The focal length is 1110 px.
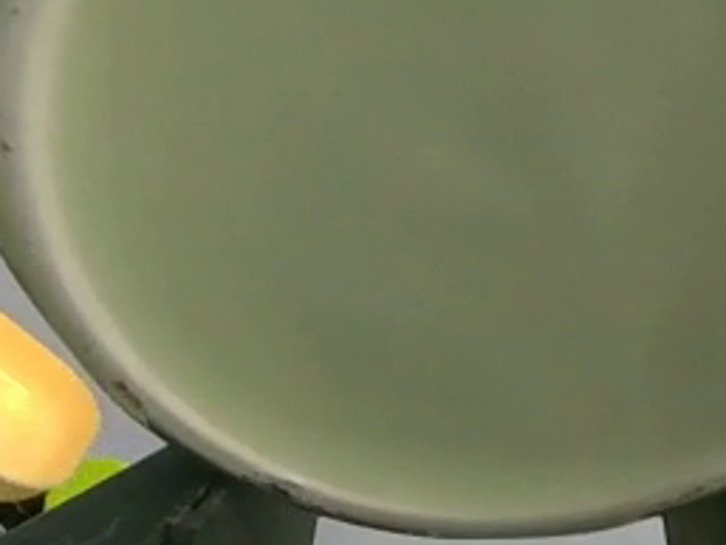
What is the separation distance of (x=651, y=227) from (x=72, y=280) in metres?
0.044

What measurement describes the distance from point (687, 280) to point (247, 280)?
0.112 feet

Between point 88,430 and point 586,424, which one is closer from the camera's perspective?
point 586,424

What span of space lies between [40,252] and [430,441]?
0.113 feet

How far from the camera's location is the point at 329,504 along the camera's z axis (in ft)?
0.318

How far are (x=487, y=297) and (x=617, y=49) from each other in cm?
2.2

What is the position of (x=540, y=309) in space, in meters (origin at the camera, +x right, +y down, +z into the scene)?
(0.014, 0.003, 0.086)

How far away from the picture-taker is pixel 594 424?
9.1 cm

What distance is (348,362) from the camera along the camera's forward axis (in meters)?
0.090

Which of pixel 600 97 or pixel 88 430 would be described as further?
pixel 88 430

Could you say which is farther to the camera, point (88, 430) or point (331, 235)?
point (88, 430)

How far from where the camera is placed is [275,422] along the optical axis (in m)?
0.094

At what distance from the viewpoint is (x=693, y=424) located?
0.090m

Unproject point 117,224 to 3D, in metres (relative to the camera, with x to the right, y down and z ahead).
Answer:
(-0.018, -0.004, 0.085)

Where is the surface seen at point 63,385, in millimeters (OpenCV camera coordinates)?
(-194, 74, 756)

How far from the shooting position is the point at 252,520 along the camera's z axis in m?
0.103

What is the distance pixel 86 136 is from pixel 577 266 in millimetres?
37

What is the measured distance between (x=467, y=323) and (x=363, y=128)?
0.018 meters

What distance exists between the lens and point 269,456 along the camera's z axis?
9.5 cm

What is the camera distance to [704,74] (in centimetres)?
7.5

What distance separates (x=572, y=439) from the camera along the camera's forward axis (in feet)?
0.301
